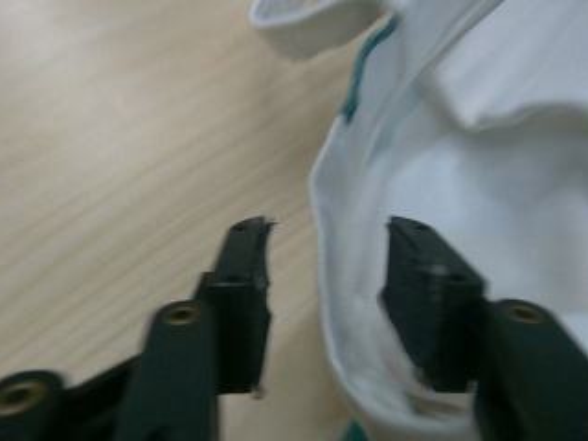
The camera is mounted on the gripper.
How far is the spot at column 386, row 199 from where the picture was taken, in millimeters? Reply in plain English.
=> Depth: 157mm.
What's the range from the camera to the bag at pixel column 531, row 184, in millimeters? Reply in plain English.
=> About 154mm.
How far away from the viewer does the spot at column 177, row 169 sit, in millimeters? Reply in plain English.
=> I'd estimate 180mm.
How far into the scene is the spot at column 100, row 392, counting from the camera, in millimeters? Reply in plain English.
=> The depth is 64mm.
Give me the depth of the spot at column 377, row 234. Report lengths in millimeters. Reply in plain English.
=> About 144mm from the camera.
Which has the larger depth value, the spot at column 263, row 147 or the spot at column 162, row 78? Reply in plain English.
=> Farther: the spot at column 162, row 78
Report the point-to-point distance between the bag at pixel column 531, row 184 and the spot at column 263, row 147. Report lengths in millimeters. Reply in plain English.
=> About 112mm, straight-line.
